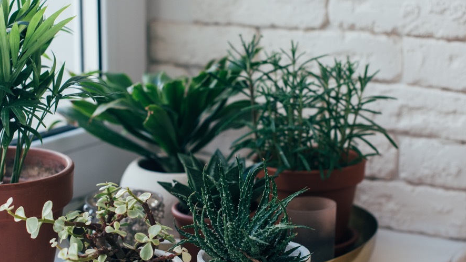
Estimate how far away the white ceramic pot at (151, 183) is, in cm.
106.1
